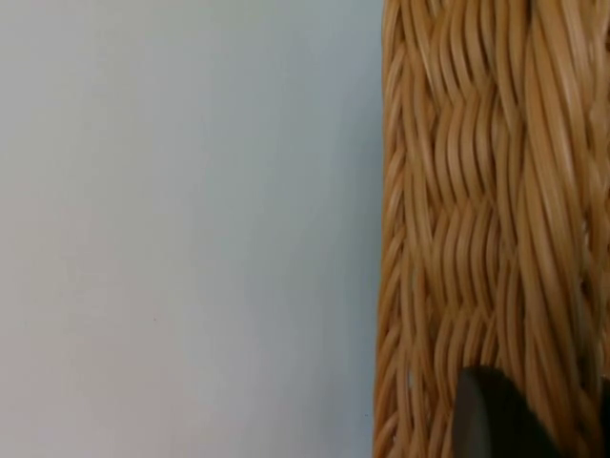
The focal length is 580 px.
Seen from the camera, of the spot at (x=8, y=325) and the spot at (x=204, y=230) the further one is the spot at (x=204, y=230).
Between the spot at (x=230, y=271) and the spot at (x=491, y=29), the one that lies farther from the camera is the spot at (x=230, y=271).
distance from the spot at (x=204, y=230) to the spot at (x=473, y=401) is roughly 195 millimetres
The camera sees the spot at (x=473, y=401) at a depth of 106 millimetres.
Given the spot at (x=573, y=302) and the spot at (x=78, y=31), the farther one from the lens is the spot at (x=78, y=31).
